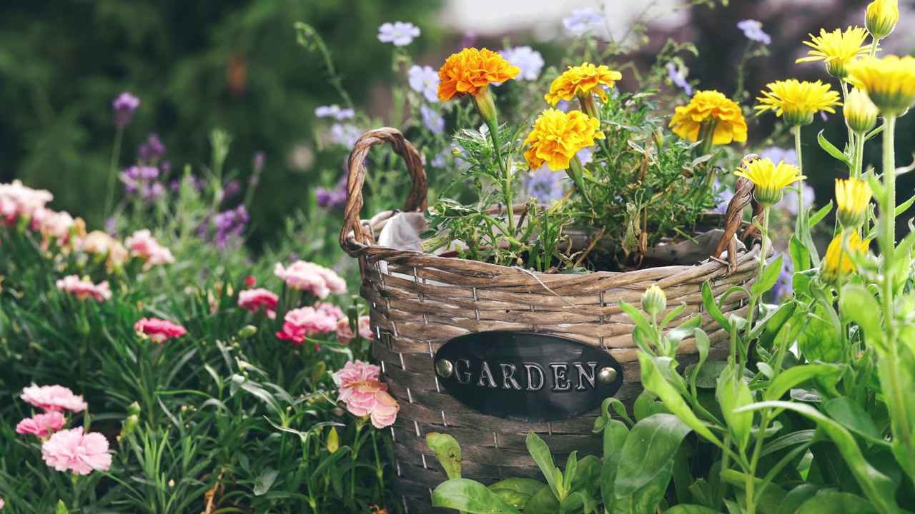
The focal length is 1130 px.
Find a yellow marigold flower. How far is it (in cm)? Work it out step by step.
Location: (472, 72)
Opposite edges: (438, 82), (517, 67)
Size in pixels = sqrt((517 - 438)^2 + (82 - 67)^2) = 80 px
True size ≈ 4.8 cm
Distance = focal length * true size / size in pixels = 1130 * 4.8 / 80 = 67.8 cm
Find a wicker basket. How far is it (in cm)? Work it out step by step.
Location: (505, 303)
Opposite edges: (373, 348), (743, 296)
Size in pixels = sqrt((743 - 373)^2 + (348 - 296)^2) = 374 px
True size ≈ 22.5 cm
Distance = focal length * true size / size in pixels = 1130 * 22.5 / 374 = 68.0 cm
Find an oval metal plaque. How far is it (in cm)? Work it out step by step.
Location: (526, 375)
Opposite edges: (434, 368), (621, 383)
Size in pixels = sqrt((621 - 434)^2 + (383 - 368)^2) = 188 px
True size ≈ 11.1 cm
Distance = focal length * true size / size in pixels = 1130 * 11.1 / 188 = 66.7 cm
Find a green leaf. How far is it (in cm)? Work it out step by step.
Location: (649, 451)
Opposite edges: (616, 494), (675, 416)
Size in pixels = sqrt((675 - 616)^2 + (494 - 416)^2) = 98 px
True size ≈ 5.0 cm
Distance = focal length * true size / size in pixels = 1130 * 5.0 / 98 = 57.7 cm
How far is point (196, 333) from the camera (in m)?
0.899
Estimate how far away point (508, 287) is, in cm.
65.3
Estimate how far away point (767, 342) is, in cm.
67.3
